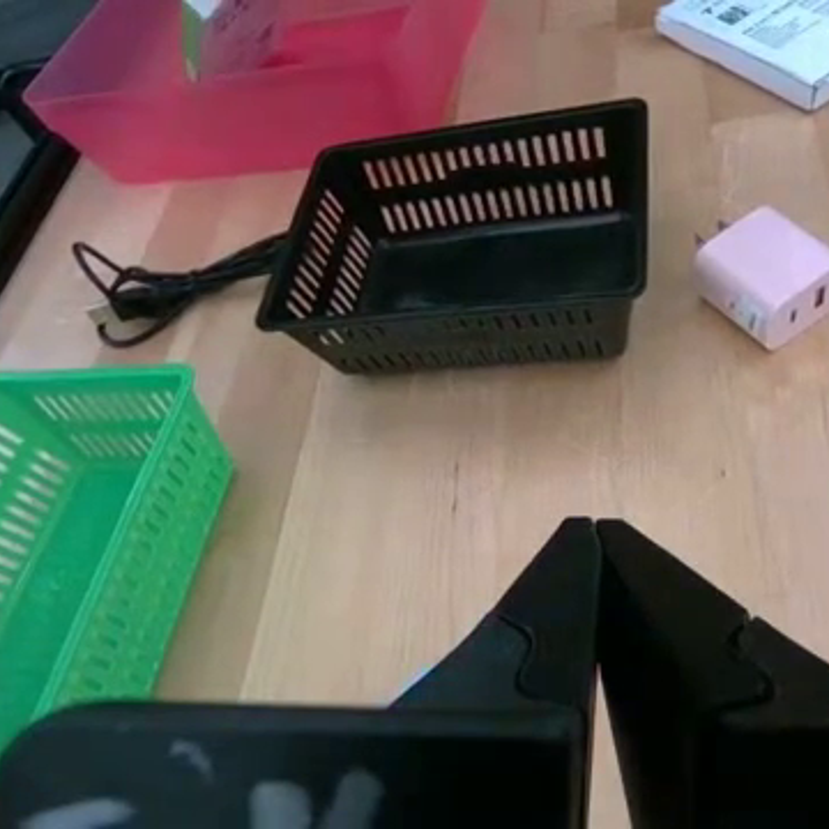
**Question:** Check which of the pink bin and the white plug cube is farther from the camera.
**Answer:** pink bin

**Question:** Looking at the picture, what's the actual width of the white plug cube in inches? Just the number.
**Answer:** 2.0

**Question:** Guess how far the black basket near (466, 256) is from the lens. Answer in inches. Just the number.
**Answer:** 14.3

